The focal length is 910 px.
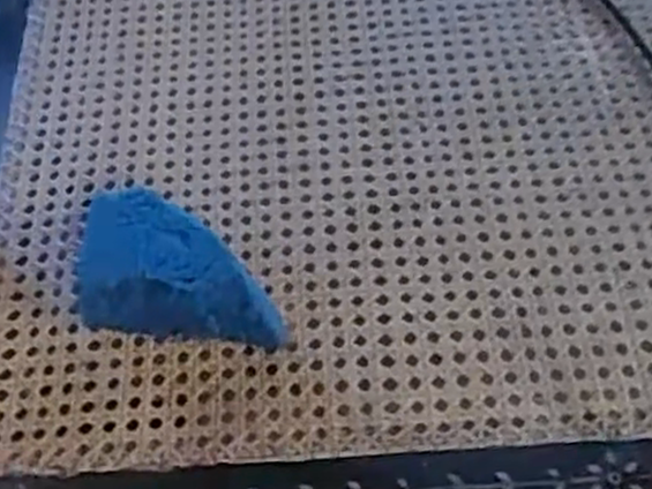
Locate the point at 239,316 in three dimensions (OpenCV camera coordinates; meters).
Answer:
(-0.046, 0.038, 0.487)

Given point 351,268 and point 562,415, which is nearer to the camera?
point 562,415

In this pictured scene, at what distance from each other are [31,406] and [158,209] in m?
0.128

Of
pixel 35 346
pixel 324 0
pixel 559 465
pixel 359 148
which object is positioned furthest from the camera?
pixel 324 0

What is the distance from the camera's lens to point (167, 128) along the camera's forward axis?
2.020ft

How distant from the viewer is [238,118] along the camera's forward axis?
0.615 metres

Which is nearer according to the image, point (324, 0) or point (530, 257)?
point (530, 257)

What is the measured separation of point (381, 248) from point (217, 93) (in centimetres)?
17.4

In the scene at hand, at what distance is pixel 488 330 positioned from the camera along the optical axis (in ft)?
1.673

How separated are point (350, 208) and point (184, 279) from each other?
127mm

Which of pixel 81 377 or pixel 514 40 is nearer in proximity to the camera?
pixel 81 377

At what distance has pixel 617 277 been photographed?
1.722 feet

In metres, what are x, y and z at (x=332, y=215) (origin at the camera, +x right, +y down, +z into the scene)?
(0.004, -0.018, 0.556)

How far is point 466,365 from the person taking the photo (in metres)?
0.499

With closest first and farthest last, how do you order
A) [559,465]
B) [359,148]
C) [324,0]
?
[559,465] < [359,148] < [324,0]

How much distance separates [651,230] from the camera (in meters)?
0.542

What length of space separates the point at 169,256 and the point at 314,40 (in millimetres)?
241

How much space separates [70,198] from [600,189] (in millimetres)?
328

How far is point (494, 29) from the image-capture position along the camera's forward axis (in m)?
0.648

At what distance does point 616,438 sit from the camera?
18.62 inches

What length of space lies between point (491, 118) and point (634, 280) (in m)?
0.143

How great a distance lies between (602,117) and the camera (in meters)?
0.587

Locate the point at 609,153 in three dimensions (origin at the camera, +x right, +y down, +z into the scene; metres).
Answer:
(0.177, -0.057, 0.576)
